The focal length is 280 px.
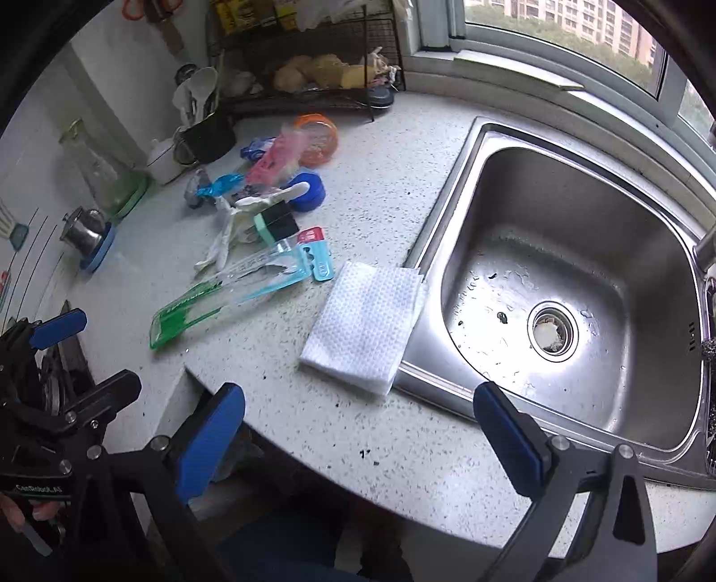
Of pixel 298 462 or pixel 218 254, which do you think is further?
pixel 218 254

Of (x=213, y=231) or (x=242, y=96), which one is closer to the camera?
(x=213, y=231)

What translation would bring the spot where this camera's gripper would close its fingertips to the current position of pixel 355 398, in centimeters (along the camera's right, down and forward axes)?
(-0.4, 2.7, 5.4)

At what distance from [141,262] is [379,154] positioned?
36.0 centimetres

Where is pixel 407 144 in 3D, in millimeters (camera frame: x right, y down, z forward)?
(58, -198, 290)

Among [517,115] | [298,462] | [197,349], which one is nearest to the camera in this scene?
[298,462]

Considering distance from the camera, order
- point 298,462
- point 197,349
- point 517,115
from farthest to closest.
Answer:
point 517,115 > point 197,349 > point 298,462

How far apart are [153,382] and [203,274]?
5.09 inches

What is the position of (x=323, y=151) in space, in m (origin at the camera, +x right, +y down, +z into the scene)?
(-0.043, -0.183, 0.286)

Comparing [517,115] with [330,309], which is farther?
[517,115]

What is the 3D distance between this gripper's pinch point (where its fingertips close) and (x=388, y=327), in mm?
67

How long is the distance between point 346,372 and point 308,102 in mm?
409

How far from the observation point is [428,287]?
0.692 ft

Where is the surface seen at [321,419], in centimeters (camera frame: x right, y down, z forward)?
(-2.7, 8.0, 18.1)

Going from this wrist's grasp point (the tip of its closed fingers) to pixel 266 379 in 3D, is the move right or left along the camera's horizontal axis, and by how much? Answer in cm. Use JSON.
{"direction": "left", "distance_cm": 7.4}

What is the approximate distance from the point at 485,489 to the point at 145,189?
70.0cm

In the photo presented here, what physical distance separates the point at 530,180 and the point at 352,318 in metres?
0.34

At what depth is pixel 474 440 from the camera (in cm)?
15.6

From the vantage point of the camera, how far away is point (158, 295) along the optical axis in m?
0.27

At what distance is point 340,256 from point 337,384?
4.29 inches

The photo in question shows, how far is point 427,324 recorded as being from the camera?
197 millimetres

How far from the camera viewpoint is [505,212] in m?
0.38

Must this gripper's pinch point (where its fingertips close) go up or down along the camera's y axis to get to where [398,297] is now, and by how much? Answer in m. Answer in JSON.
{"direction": "up", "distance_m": 0.043}

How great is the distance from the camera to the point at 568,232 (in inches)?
13.50

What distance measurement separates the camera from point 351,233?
0.24 metres

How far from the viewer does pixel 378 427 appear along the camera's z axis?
17.2 cm

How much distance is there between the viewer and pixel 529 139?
0.27 m
